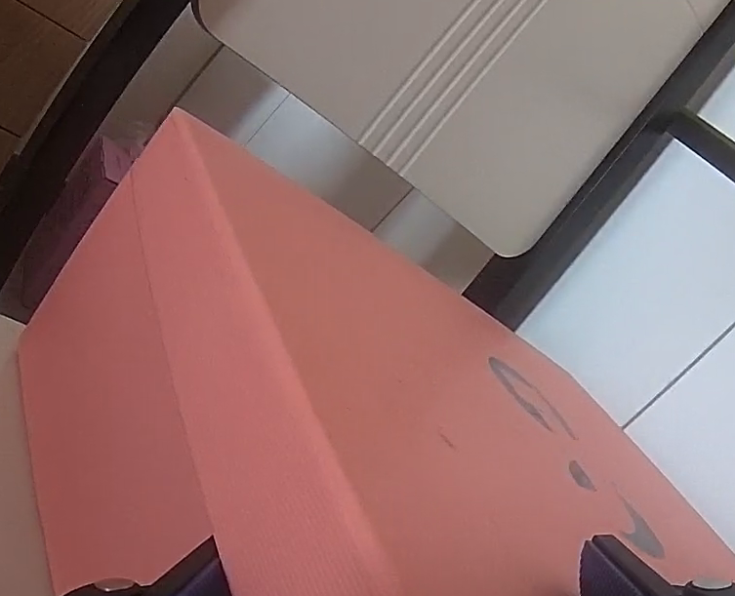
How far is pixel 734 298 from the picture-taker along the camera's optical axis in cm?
42.5

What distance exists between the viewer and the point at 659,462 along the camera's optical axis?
0.41 m

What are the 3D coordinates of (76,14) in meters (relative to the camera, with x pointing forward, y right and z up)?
(0.741, -0.331, 0.328)

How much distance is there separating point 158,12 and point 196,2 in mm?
20

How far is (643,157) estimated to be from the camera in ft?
1.63

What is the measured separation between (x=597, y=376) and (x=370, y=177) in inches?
14.83

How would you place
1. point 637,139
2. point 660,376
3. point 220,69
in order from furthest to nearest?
point 220,69 → point 637,139 → point 660,376

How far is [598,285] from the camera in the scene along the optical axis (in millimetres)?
504

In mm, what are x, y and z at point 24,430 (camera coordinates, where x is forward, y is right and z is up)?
(298, -154, -56)

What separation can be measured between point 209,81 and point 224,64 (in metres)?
0.04

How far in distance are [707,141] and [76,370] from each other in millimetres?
447

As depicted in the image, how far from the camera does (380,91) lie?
15.64 inches

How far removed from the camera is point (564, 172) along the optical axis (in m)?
0.49

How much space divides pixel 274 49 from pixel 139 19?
7.3 cm

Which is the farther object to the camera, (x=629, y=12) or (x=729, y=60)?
(x=729, y=60)

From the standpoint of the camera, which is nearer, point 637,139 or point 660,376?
point 660,376

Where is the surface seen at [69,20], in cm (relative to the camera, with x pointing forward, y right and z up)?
(74.1, -33.9, 32.0)

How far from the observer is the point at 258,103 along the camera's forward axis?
1042mm

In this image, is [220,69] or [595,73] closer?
[595,73]

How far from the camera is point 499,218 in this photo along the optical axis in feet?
1.58

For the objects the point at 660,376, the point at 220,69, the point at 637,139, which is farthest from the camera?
the point at 220,69

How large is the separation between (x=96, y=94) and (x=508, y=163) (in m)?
0.26

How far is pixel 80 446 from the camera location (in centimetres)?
25.5
